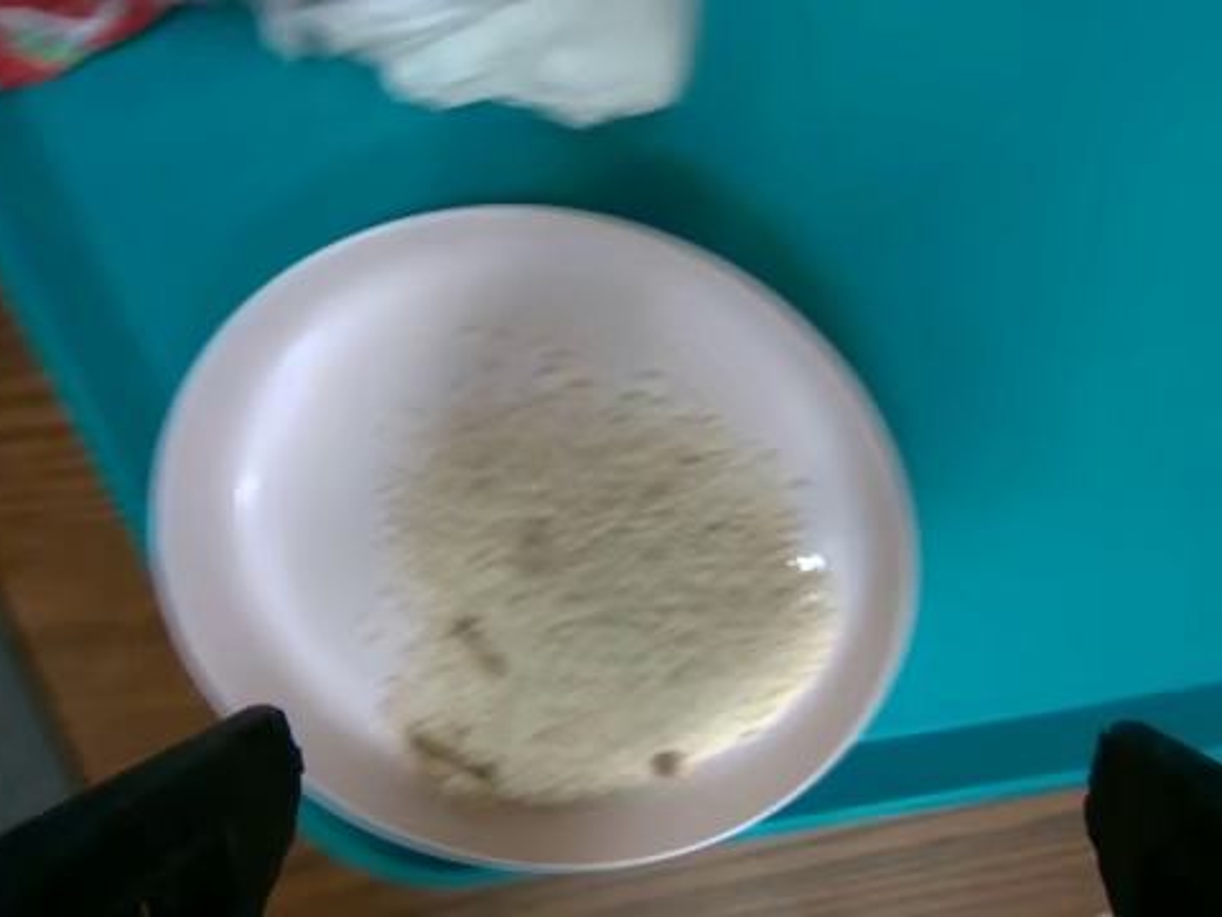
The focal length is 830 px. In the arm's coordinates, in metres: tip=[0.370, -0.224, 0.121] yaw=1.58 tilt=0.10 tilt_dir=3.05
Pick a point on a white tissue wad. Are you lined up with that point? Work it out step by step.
White tissue wad: at (579, 59)
Going straight down, the gripper lands at: (690, 436)
Offset right in the picture ≈ -0.020 m
Offset up in the picture ≈ 0.081 m
Picture right, in the arm's axes = (cos(yaw), sin(yaw)) = (cos(1.58), sin(1.58)) = (-0.009, 1.000)
Picture up, in the arm's axes = (-sin(yaw), cos(yaw)) = (-1.000, -0.009)
Move = offset right * picture right + offset up * picture up = -0.020 * (-0.009, 1.000) + 0.081 * (-1.000, -0.009) = (-0.081, -0.021) m
Goal = tip + move = (0.370, -0.224) + (-0.081, -0.021) = (0.289, -0.245) m
Length of the move = sqrt((-0.081)^2 + (-0.021)^2) = 0.084 m
Lined up (within 0.02 m)? 0.084 >= 0.02, so no
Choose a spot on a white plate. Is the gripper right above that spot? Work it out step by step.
White plate: at (334, 357)
Going straight down, the gripper lands at: (690, 436)
Offset right in the picture ≈ -0.082 m
Offset up in the picture ≈ 0.021 m
Picture right, in the arm's axes = (cos(yaw), sin(yaw)) = (cos(1.58), sin(1.58)) = (-0.009, 1.000)
Picture up, in the arm's axes = (-sin(yaw), cos(yaw)) = (-1.000, -0.009)
Move = offset right * picture right + offset up * picture up = -0.082 * (-0.009, 1.000) + 0.021 * (-1.000, -0.009) = (-0.020, -0.082) m
Goal = tip + move = (0.370, -0.224) + (-0.020, -0.082) = (0.350, -0.306) m
Length of the move = sqrt((-0.020)^2 + (-0.082)^2) = 0.084 m
Lined up (within 0.02 m)? 0.084 >= 0.02, so no
